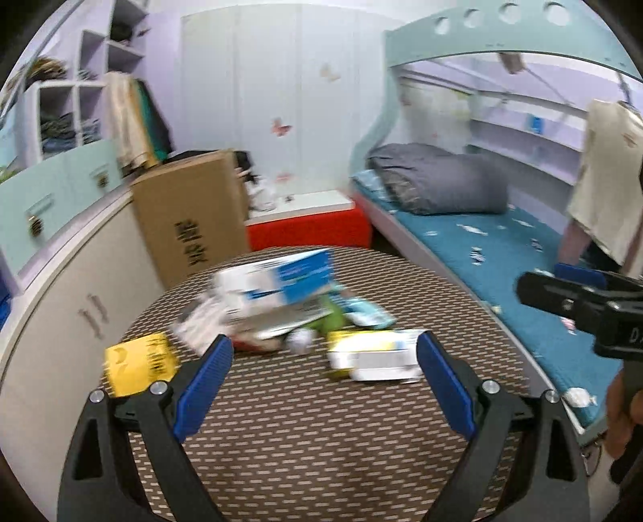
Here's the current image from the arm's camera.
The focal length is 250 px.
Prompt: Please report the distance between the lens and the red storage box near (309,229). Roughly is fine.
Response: 150 cm

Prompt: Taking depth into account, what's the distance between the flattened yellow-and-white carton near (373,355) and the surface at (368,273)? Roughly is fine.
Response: 19 cm

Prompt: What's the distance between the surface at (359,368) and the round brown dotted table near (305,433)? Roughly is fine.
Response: 9 cm

